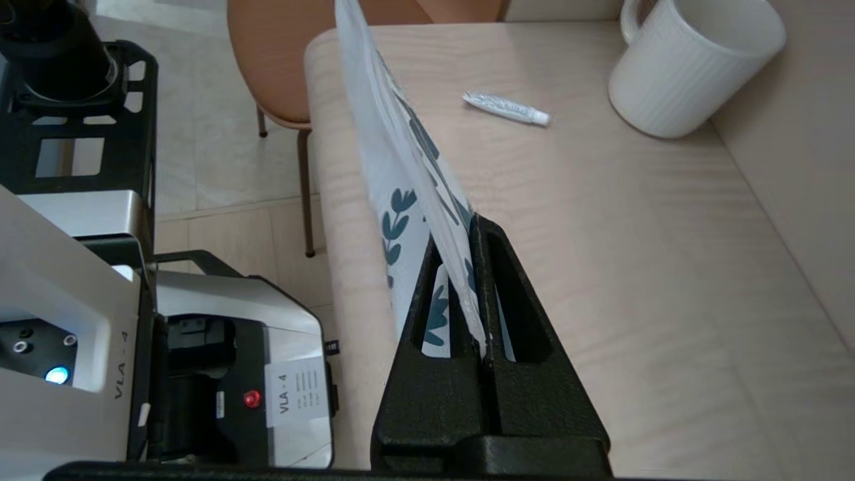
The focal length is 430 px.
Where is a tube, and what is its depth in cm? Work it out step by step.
Location: (505, 108)
Opposite edges: (463, 94), (549, 123)
Size in pixels = √((549 − 463)² + (123 − 94)²) = 91 px
Real size ≈ 7.6 cm
Depth = focal length × real size / size in pixels = 430 × 7.6 / 91 = 35.9 cm
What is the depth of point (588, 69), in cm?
41.1
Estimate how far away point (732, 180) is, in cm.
37.7
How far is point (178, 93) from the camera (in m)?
1.328
